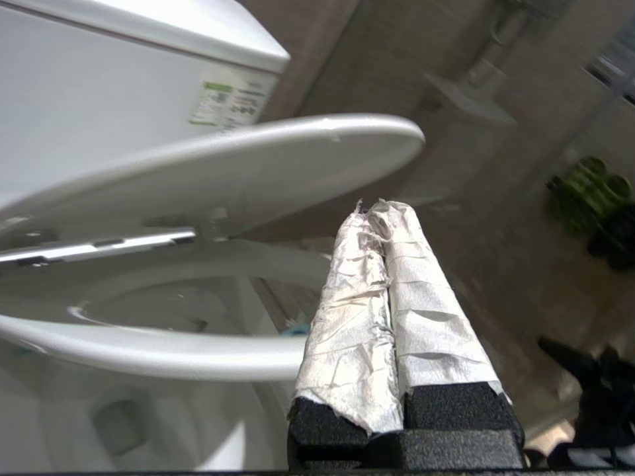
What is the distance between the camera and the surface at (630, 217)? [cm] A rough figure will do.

Approx. 121 cm

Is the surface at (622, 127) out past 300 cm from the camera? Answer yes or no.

No

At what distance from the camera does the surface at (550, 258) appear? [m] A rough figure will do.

Approx. 1.38 m

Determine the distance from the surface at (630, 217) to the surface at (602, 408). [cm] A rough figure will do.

Approx. 92 cm

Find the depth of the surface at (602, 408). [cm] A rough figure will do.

Approx. 54 cm

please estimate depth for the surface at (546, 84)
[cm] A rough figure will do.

Approx. 128 cm

